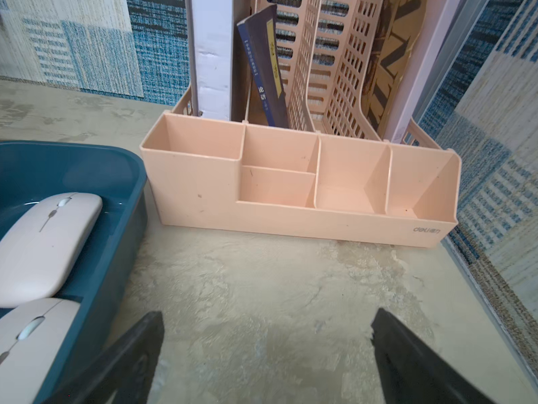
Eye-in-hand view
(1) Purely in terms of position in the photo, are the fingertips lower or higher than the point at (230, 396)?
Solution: The fingertips are higher in the photo.
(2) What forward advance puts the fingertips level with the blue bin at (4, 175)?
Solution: That'd be 5.9 in.
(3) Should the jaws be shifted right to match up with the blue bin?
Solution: No.
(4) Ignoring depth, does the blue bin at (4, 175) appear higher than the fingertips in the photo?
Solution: Yes.
